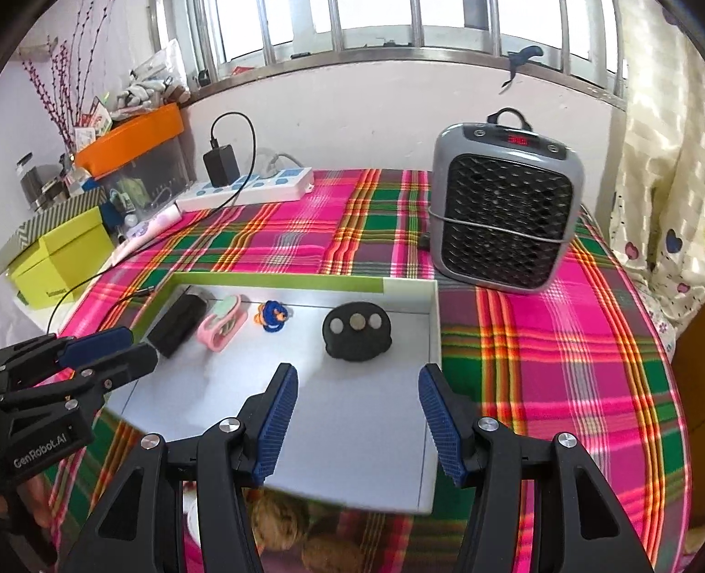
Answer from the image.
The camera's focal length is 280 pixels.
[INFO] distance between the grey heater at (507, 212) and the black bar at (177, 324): 27 centimeters
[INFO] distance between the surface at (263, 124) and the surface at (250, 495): 59 centimeters
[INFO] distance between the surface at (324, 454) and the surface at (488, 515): 12 centimeters
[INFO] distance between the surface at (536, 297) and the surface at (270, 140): 54 centimeters
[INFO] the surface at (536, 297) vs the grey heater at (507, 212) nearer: the grey heater at (507, 212)
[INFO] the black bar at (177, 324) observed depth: 20 centimeters
